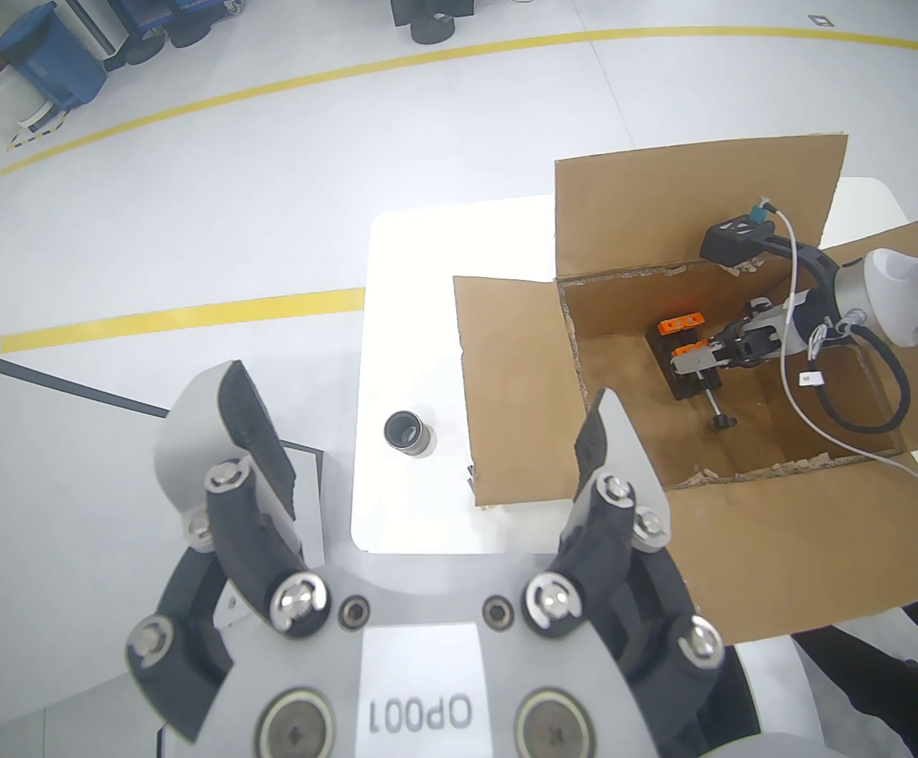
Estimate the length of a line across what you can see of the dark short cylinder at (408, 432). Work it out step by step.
Real size: about 4.9 cm
Opposite edges: (393, 447), (421, 420)
Size in the image = sqrt((421 - 393)^2 + (447 - 420)^2) = 39 px
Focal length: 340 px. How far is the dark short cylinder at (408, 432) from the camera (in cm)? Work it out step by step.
Depth = focal length * real size / size in the image = 340 * 4.9 / 39 = 42.7 cm
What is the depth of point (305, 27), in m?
2.070
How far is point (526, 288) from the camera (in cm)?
37.0
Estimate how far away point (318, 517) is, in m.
1.019
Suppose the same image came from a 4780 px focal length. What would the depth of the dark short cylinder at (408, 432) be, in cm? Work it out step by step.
Depth = focal length * real size / size in the image = 4780 * 4.9 / 39 = 600.6 cm
